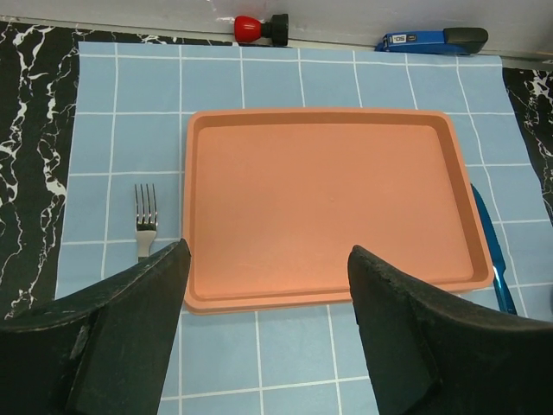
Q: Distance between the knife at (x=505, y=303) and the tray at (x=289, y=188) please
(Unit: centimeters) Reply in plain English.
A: I'd say 29.4 centimetres.
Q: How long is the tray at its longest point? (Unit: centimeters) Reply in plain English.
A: My estimate is 33.6 centimetres.
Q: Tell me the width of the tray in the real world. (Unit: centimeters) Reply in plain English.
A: The tray: about 22.9 centimetres.
